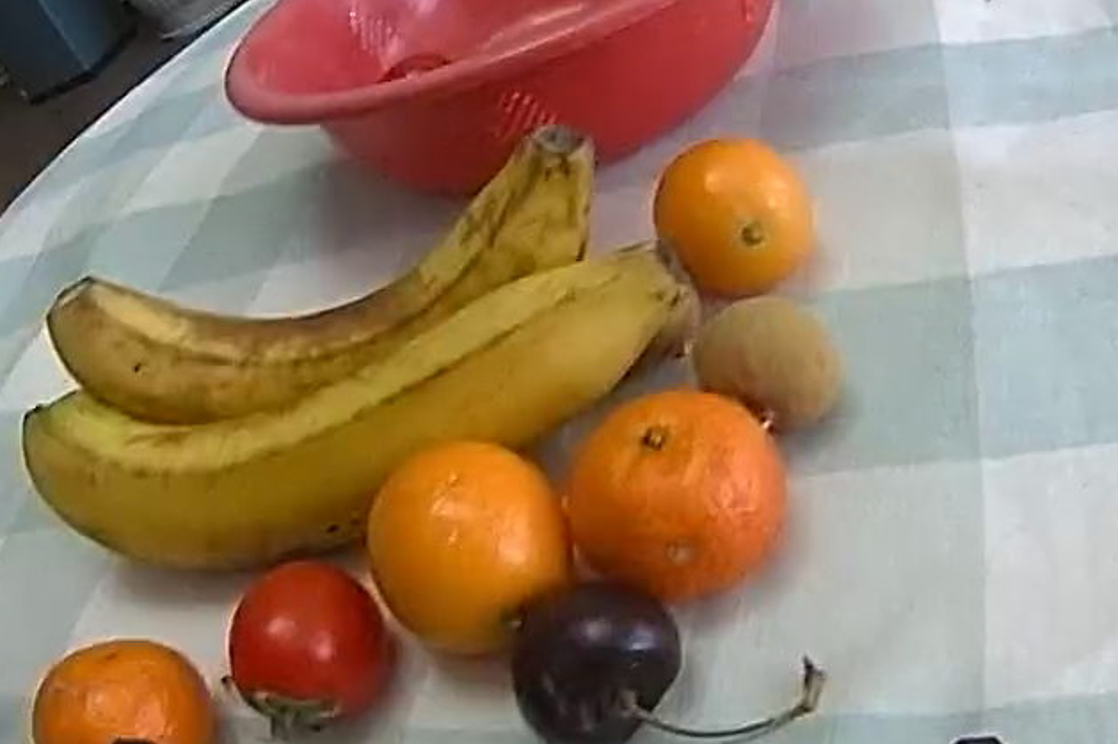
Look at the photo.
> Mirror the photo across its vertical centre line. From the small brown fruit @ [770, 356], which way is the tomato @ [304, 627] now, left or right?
right
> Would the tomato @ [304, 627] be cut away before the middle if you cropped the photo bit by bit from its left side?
yes
